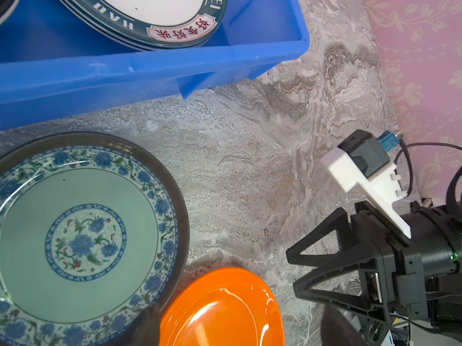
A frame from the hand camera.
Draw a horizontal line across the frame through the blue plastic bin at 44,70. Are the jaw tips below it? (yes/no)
yes
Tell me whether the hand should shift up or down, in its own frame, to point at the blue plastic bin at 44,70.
up
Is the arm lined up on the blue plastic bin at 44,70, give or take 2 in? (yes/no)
no
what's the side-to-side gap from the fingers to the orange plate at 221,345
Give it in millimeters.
left: 17 mm
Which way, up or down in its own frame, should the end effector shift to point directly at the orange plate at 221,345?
down
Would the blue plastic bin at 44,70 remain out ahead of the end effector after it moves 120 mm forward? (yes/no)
no
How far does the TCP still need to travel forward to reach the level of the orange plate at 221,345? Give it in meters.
approximately 0.093 m
